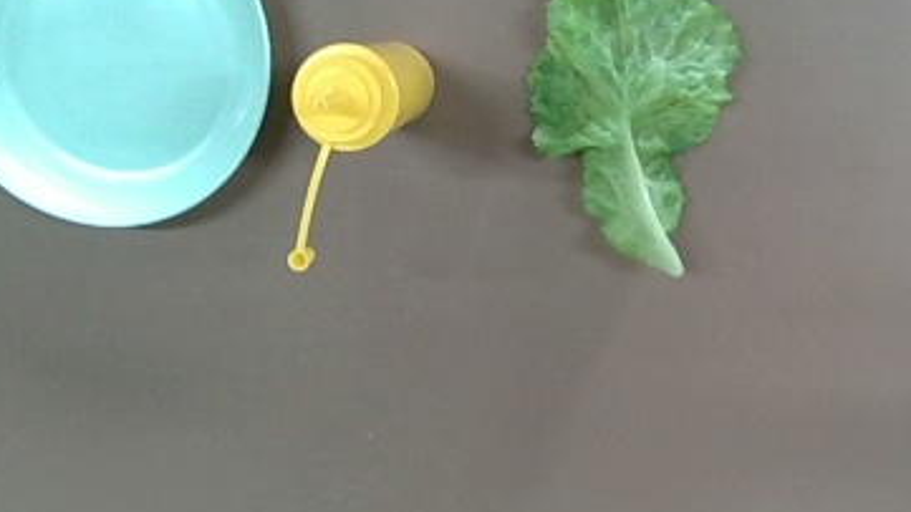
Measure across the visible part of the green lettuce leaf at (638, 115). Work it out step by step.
Physical size ≈ 10.8 cm
Endpoints: (528, 85), (708, 135)
Size in pixels = √((708 - 528)² + (135 - 85)²) = 187 px
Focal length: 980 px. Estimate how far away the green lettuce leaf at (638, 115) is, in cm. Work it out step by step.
Distance from the camera = focal length · physical size / size in pixels = 980 · 10.8 / 187 = 56.6 cm
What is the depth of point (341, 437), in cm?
61.9
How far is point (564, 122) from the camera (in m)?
0.562
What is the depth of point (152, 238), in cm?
59.7
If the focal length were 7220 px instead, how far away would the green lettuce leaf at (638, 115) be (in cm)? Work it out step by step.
Distance from the camera = focal length · physical size / size in pixels = 7220 · 10.8 / 187 = 417.0 cm
